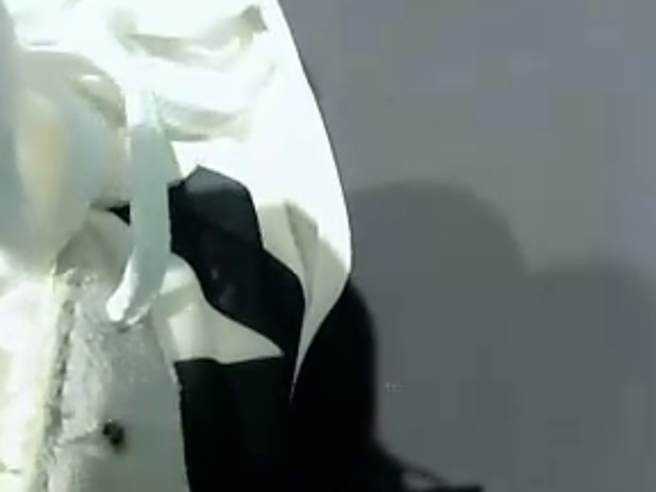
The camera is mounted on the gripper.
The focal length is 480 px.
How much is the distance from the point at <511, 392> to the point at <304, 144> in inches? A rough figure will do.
The real-world distance between the point at <511, 392> and the point at <304, 144> is approximately 4 inches.
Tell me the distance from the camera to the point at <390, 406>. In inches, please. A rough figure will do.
The camera's distance to the point at <390, 406> comes out to 5 inches.
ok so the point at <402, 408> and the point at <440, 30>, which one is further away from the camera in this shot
Between the point at <402, 408> and the point at <440, 30>, the more distant from the lens is the point at <440, 30>.
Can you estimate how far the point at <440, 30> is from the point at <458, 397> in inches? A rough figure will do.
The point at <458, 397> and the point at <440, 30> are 5 inches apart.
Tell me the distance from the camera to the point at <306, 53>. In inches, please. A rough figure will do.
Relative to the camera, the point at <306, 53> sits at a depth of 6 inches.
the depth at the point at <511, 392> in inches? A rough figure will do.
The point at <511, 392> sits 6 inches from the camera.
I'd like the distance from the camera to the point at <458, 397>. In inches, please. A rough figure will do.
The depth of the point at <458, 397> is 5 inches.
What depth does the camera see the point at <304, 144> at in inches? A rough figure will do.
Seen from the camera, the point at <304, 144> lies at a depth of 6 inches.
